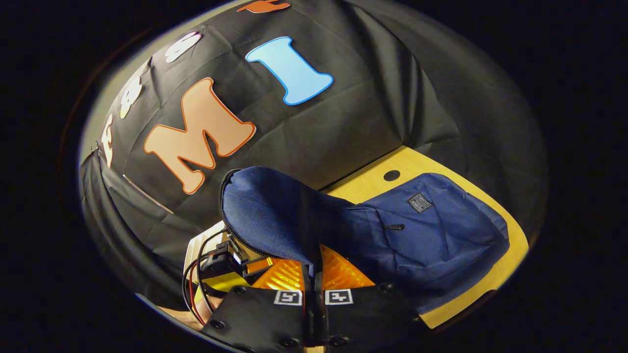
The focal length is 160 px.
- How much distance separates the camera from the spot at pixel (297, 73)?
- 35.8 cm.
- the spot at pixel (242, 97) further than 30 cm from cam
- Yep.
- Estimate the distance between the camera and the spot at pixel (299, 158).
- 48.8 cm.
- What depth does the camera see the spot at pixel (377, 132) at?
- 47.2 cm.
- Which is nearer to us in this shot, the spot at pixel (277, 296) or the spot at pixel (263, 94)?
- The spot at pixel (277, 296).
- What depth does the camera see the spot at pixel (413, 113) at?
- 42.6 cm.
